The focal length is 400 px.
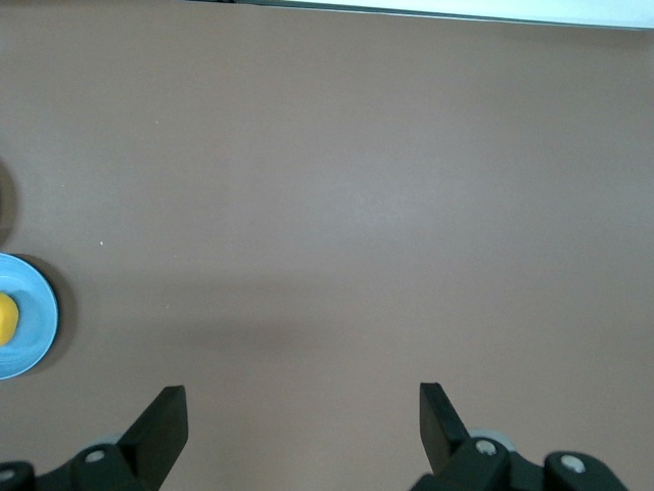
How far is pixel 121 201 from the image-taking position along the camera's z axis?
623 millimetres

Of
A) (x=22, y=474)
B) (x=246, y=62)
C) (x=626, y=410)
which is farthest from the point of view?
(x=626, y=410)

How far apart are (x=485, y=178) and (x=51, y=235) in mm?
700

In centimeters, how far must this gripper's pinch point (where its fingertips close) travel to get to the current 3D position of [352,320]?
48.3

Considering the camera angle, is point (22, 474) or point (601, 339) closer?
point (22, 474)

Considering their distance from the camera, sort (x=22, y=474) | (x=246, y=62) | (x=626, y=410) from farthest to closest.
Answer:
(x=626, y=410) > (x=246, y=62) > (x=22, y=474)

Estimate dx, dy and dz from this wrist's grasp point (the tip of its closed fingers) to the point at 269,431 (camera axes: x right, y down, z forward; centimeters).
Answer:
(-8.8, 24.2, 48.2)

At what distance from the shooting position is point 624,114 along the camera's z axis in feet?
2.087

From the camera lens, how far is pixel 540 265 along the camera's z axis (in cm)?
64.4

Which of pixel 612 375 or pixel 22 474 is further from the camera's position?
pixel 612 375

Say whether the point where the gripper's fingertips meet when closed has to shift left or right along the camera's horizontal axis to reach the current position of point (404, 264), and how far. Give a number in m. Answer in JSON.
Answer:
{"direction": "right", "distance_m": 0.131}

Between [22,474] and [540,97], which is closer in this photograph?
[22,474]

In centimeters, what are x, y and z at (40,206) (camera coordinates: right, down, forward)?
(-45.8, -6.5, 62.0)

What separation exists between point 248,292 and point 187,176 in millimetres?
207

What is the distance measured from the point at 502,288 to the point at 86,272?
0.672m

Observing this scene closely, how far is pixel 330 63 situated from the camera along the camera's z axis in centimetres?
62.2

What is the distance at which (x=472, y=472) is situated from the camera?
0.095m

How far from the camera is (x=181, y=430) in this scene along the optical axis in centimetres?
14.5

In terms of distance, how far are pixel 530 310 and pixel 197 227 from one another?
558mm

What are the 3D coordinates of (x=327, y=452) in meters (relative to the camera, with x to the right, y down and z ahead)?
(-0.003, 0.339, 0.650)

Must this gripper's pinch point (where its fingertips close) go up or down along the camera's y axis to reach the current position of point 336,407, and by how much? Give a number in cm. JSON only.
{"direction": "down", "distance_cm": 20.3}

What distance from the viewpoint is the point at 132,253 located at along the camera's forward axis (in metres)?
0.627

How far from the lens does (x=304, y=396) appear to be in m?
0.644

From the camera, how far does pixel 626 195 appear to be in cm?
64.2

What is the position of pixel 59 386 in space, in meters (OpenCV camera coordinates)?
(-0.437, 0.225, 0.634)

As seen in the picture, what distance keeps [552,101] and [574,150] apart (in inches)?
3.44

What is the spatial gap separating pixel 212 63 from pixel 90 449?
628 mm
